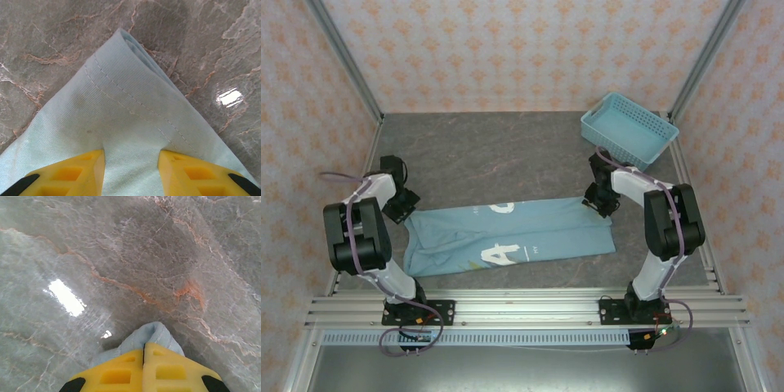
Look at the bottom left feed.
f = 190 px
I need to point straight at the blue cloth at (152, 334). How much left/right, how much up/down?
Answer: 0.5 cm to the right, then 0.3 cm up
How far ahead, along the approach direction, is the blue cloth at (152, 334) from the gripper fingers?
Answer: 1.1 cm
